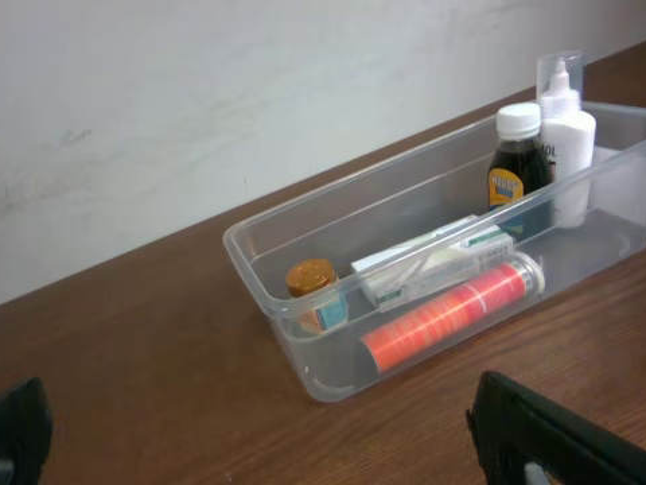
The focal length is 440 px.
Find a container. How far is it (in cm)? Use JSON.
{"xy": [388, 204], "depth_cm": 39.0}
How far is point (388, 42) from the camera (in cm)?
61.9
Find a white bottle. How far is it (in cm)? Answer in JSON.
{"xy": [567, 132], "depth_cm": 34.2}
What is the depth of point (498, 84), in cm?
69.4
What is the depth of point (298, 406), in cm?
31.3
